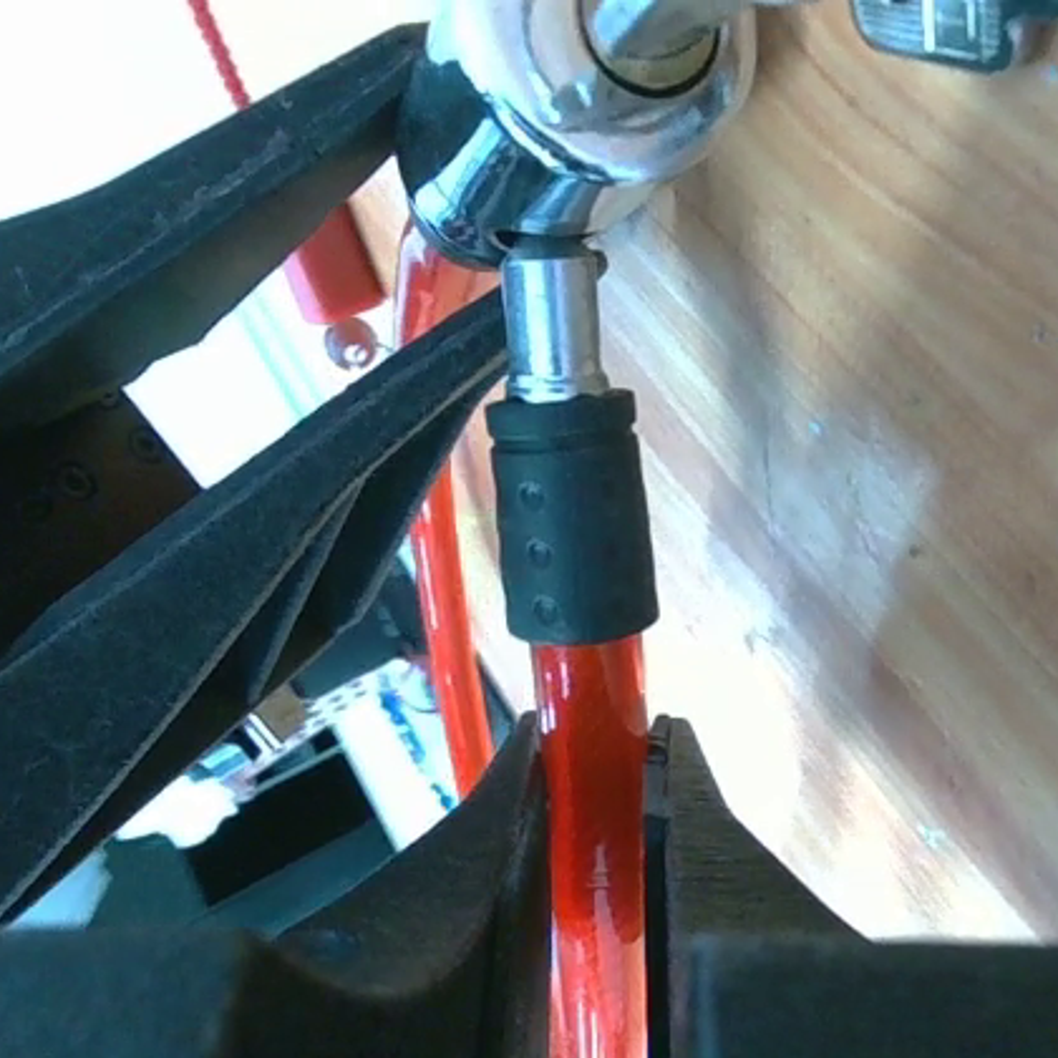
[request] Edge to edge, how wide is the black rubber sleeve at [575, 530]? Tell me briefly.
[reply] Maybe 0.6 inches.
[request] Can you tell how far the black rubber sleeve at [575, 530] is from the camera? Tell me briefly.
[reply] The camera is 4.4 inches from the black rubber sleeve at [575, 530].
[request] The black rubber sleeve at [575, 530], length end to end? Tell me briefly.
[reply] About 1.0 inches.
